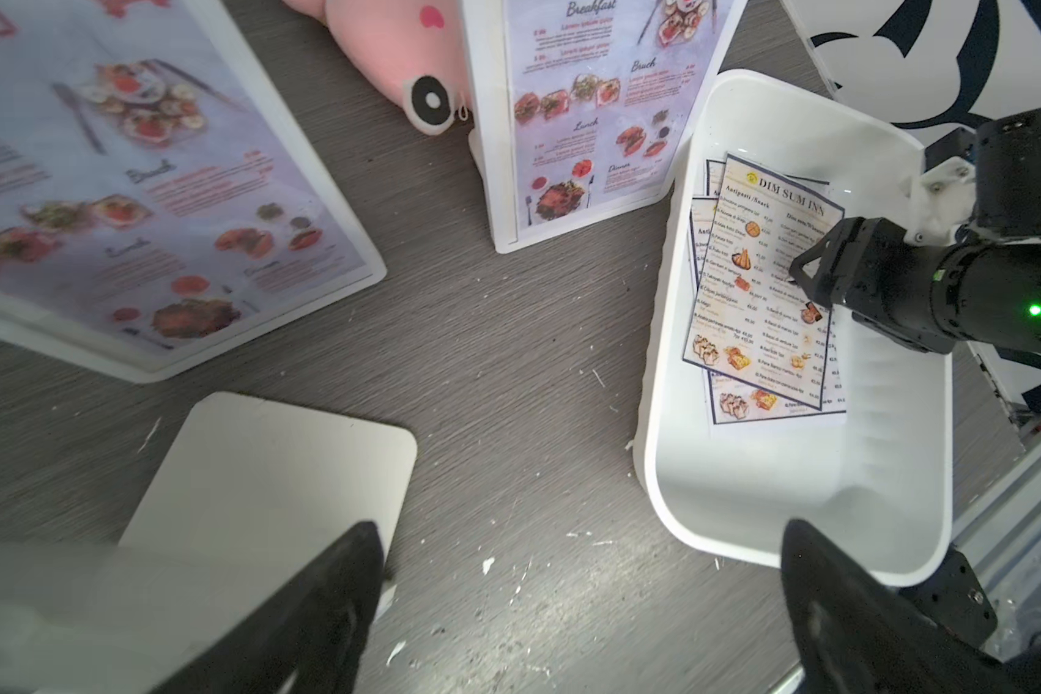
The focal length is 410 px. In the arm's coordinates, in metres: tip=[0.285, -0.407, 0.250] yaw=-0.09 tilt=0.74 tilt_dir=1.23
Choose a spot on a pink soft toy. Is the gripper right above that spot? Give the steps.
Pink soft toy: at (385, 4)
Where the gripper would land: (505, 459)
Offset right in the image ≈ -0.098 m
Offset up in the image ≈ 0.282 m
Image right, in the arm's axes = (cos(yaw), sin(yaw)) = (cos(-0.09), sin(-0.09)) = (0.996, -0.090)
Image up, in the arm's axes = (-sin(yaw), cos(yaw)) = (0.090, 0.996)
Move = offset right × image right + offset up × image up = -0.098 × (0.996, -0.090) + 0.282 × (0.090, 0.996) = (-0.072, 0.290) m
New position = tip + move = (0.285, -0.407) + (-0.072, 0.290) = (0.213, -0.117) m
Length of the move = √((-0.072)² + 0.290²) = 0.299 m
Lined up (within 0.02 m)? 0.299 ≥ 0.02, so no
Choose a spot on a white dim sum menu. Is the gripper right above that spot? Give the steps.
White dim sum menu: at (759, 333)
Where the gripper would land: (505, 459)
Offset right in the image ≈ 0.230 m
Offset up in the image ≈ 0.101 m
Image right, in the arm's axes = (cos(yaw), sin(yaw)) = (cos(-0.09), sin(-0.09)) = (0.996, -0.090)
Image up, in the arm's axes = (-sin(yaw), cos(yaw)) = (0.090, 0.996)
Move = offset right × image right + offset up × image up = 0.230 × (0.996, -0.090) + 0.101 × (0.090, 0.996) = (0.238, 0.080) m
New position = tip + move = (0.285, -0.407) + (0.238, 0.080) = (0.523, -0.327) m
Length of the move = √(0.238² + 0.080²) = 0.251 m
Lined up (within 0.02 m)? 0.251 ≥ 0.02, so no
